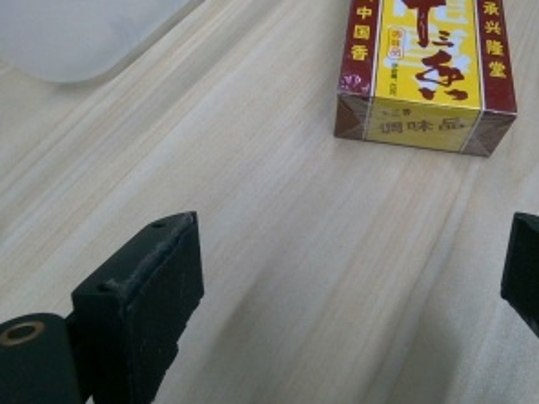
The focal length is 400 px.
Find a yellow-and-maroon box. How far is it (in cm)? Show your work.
Location: (425, 86)
Endpoints: (342, 62), (511, 75)
Apparent span = √((511 - 342)² + (75 - 62)²) = 169 px
Physical span ≈ 5.7 cm
Distance from the camera = focal length · physical span / apparent span = 400 · 5.7 / 169 = 13.5 cm
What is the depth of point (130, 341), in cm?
6.2
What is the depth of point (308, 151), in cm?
14.6
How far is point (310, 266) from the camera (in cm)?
12.6
